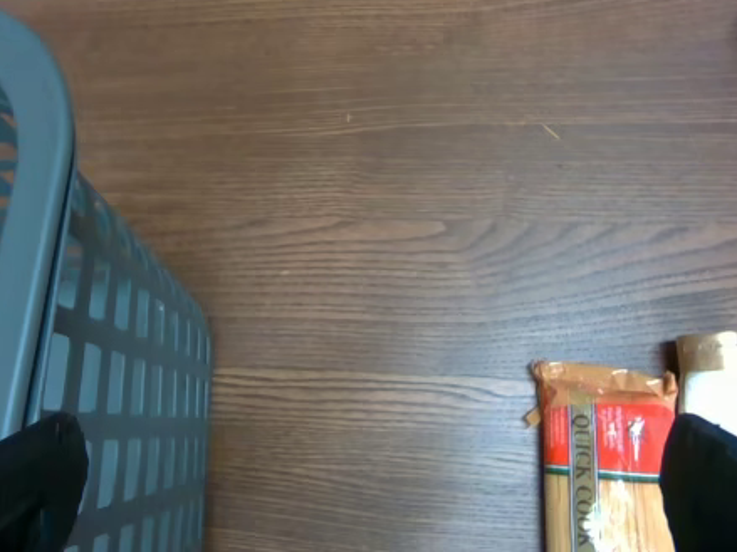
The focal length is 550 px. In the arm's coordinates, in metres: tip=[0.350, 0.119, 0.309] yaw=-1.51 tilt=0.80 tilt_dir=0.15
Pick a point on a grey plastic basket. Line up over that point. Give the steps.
Grey plastic basket: at (10, 314)
Spot straight below the gripper: (398, 445)
Gap right in the image ≈ -0.098 m
Gap up in the image ≈ 0.032 m
Image right, in the arm's axes = (cos(yaw), sin(yaw)) = (cos(-1.51), sin(-1.51)) = (0.061, -0.998)
Image up, in the arm's axes = (-sin(yaw), cos(yaw)) = (0.998, 0.061)
Move = gap right · image right + gap up · image up = -0.098 · (0.061, -0.998) + 0.032 · (0.998, 0.061) = (0.026, 0.100) m
Target = tip + move = (0.350, 0.119) + (0.026, 0.100) = (0.376, 0.219) m
Distance to move = √(0.026² + 0.100²) = 0.103 m
Lined up already (within 0.02 m)? 0.103 ≥ 0.02, so no
